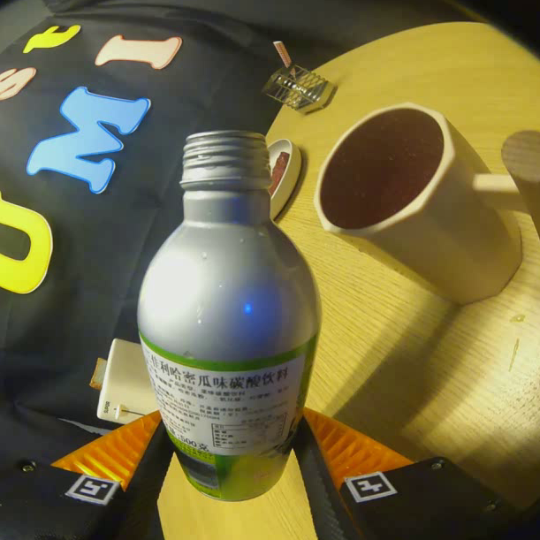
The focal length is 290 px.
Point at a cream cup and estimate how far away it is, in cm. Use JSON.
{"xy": [437, 225], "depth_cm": 9.3}
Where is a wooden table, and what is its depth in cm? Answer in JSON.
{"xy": [455, 376], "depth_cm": 14.0}
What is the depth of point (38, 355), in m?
0.742
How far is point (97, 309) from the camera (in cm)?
75.5
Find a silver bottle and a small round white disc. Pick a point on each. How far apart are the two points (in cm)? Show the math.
Silver bottle: at (230, 296), depth ≈ 7.6 cm
Small round white disc: at (285, 177), depth ≈ 39.8 cm
Offset across the image ≈ 22.5 cm
Depth offset = 39.8 − 7.6 = 32.2 cm
Distance = √(offset across the image² + depth offset²) = √(22.5² + 32.2²) = 39.3 cm
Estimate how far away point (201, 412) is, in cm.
8.9
